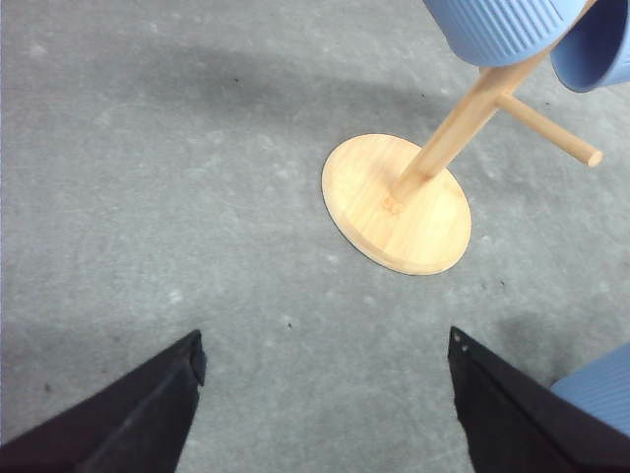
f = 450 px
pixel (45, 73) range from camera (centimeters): 35.3
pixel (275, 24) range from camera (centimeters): 49.9
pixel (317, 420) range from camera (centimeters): 29.4
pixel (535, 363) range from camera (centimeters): 38.9
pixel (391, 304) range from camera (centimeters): 36.3
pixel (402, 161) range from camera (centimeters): 44.2
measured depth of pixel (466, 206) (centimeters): 44.2
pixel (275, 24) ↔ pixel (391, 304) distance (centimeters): 34.0
